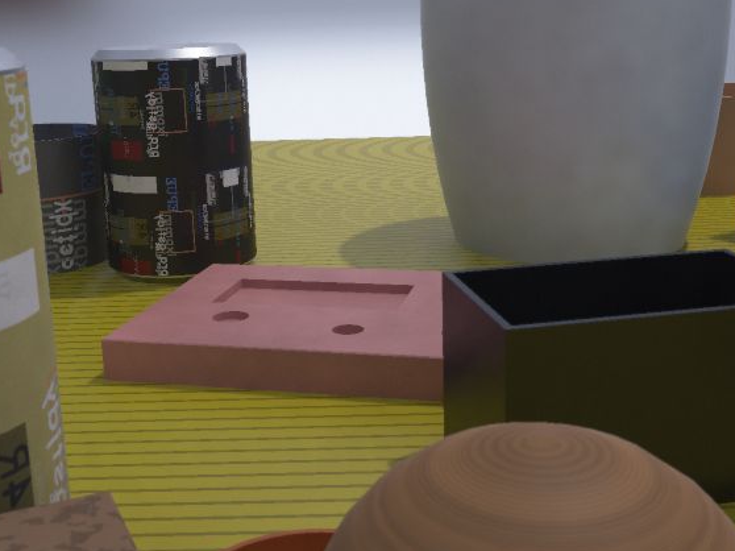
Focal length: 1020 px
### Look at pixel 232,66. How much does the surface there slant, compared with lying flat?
90°

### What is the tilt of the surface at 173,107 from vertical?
0°

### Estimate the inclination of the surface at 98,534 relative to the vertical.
90°

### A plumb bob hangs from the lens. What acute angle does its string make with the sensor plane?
15°

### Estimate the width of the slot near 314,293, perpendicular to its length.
3cm

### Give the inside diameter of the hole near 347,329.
1cm

